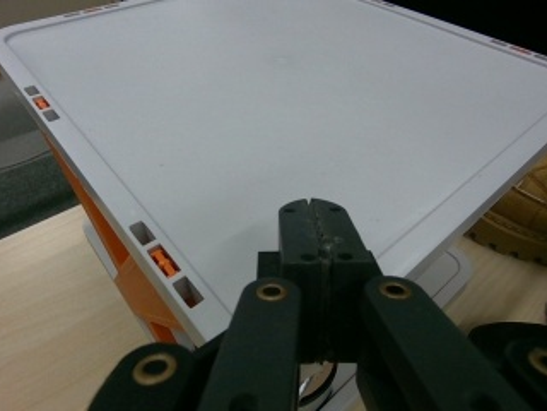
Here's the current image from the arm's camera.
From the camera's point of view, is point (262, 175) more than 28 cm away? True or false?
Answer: False.
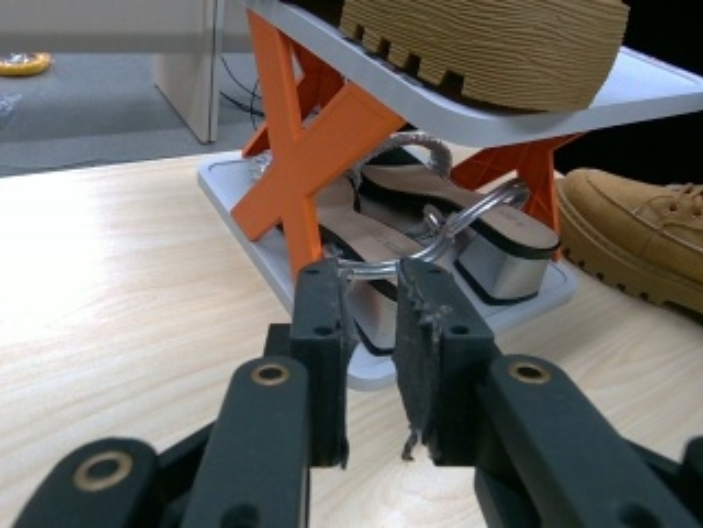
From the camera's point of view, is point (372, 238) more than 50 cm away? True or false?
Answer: False.
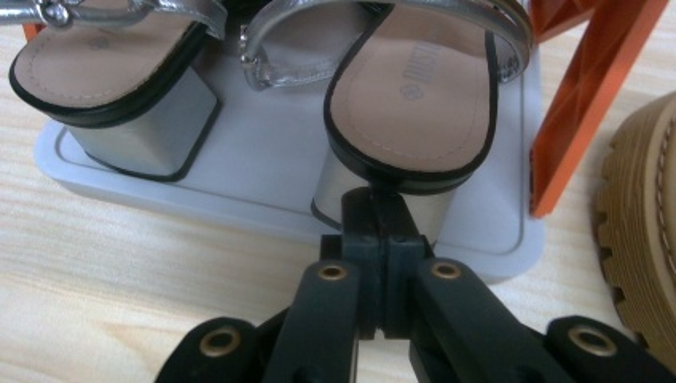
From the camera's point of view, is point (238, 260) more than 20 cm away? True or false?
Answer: False.
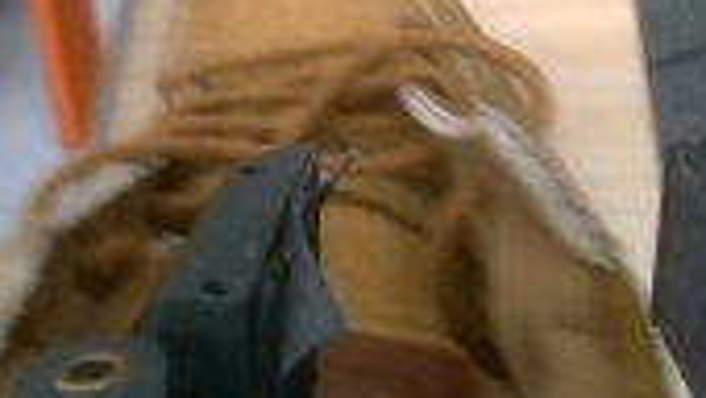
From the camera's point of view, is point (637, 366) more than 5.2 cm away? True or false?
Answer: True.
